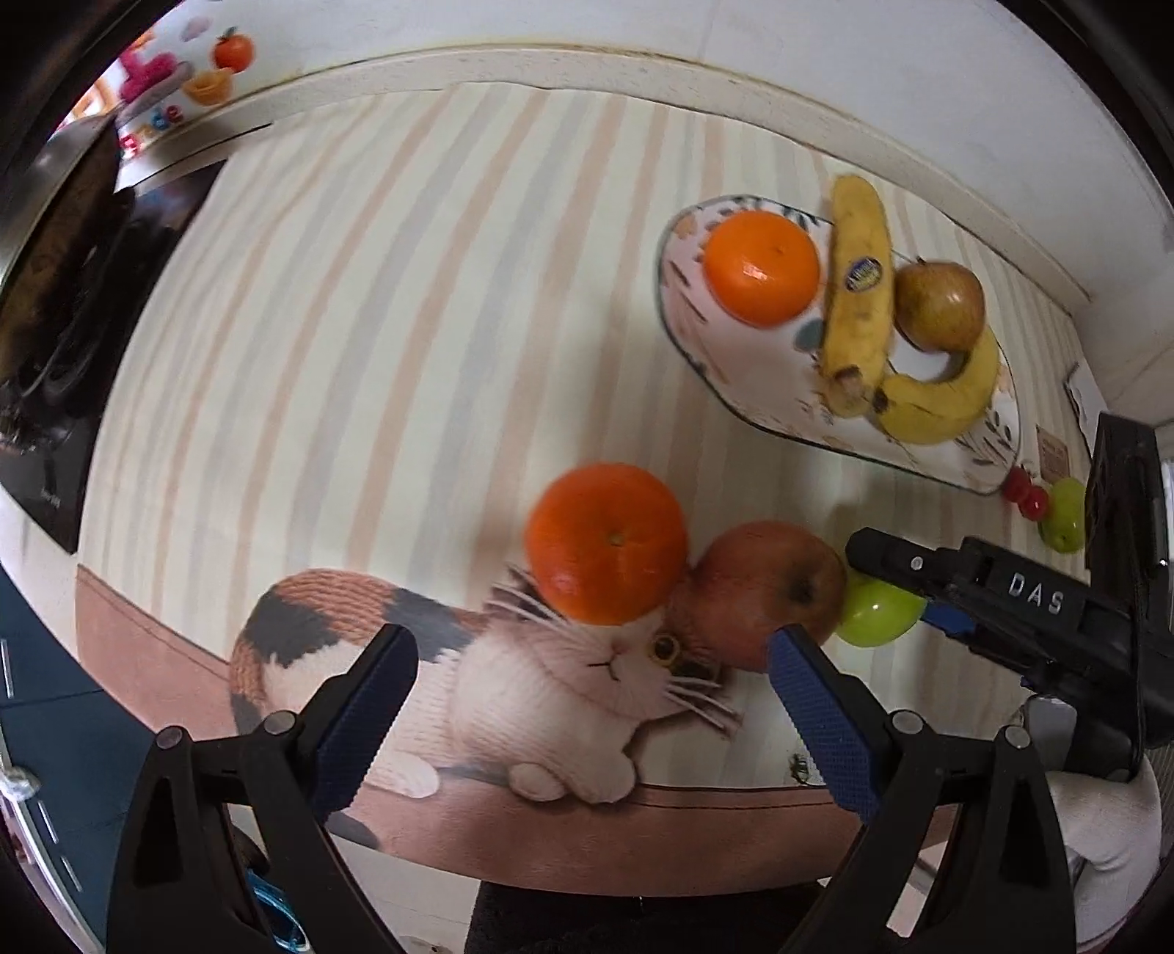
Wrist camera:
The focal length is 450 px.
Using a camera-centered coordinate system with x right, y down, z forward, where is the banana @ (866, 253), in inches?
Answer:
(6.1, -5.4, 7.5)
